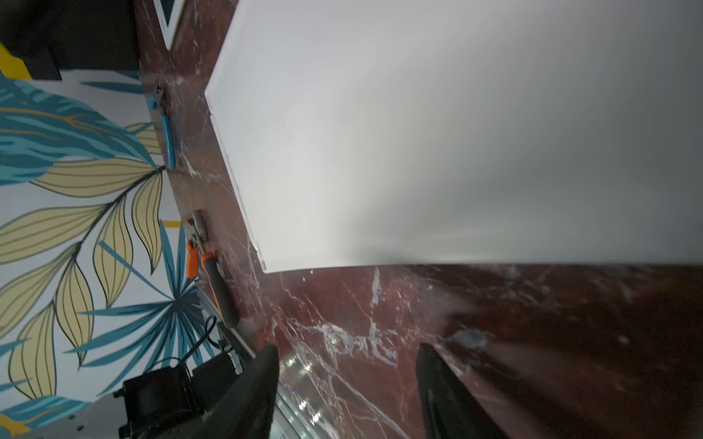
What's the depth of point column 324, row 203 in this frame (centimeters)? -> 13.5 cm
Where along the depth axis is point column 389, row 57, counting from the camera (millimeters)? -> 86 mm
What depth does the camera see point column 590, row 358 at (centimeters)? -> 6.6 cm
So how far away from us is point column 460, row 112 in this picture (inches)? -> 2.9 in
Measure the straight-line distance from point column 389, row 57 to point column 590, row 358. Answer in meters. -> 0.103 m
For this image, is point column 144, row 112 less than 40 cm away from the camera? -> no
